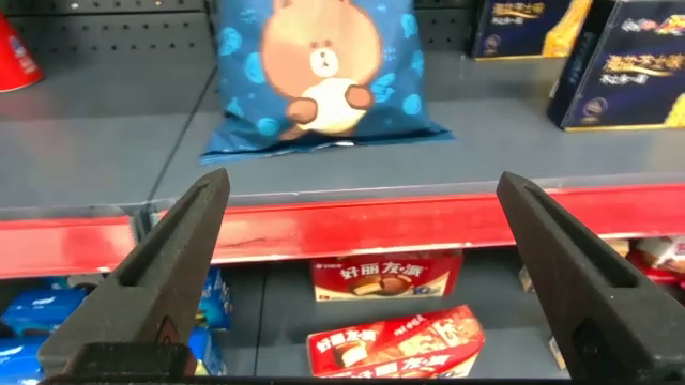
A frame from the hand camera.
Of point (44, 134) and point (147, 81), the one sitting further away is point (147, 81).
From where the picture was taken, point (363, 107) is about 25.9 centimetres away.
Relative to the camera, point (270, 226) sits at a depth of 24.8 centimetres.
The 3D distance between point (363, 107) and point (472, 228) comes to 11.9 centimetres.
